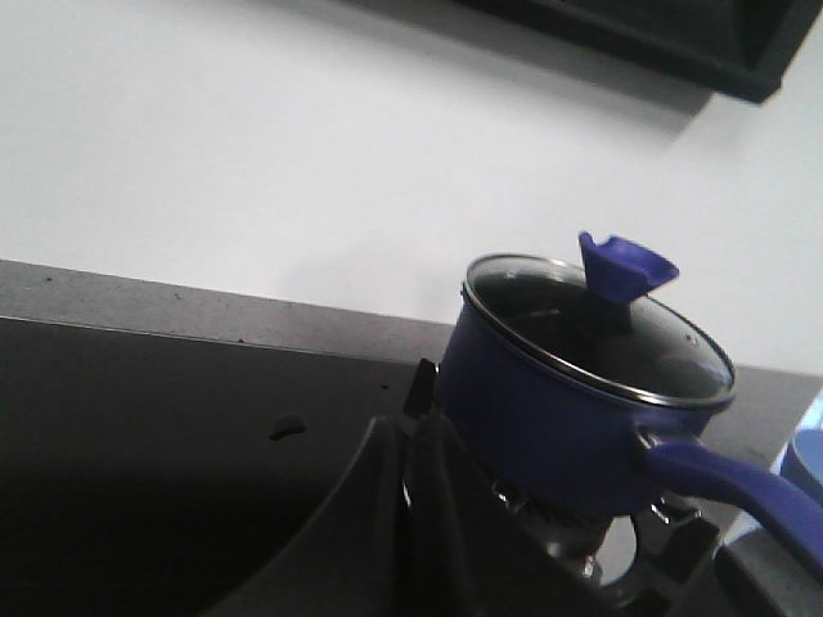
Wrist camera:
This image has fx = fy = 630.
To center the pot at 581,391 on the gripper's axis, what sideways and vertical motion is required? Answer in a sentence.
To center the pot at 581,391 on the tool axis, the gripper moves 8.5 cm to the right and 8.5 cm down.
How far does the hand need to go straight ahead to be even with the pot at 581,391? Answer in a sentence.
For the fingertips to be even with the pot at 581,391, the arm must advance 17.1 cm.
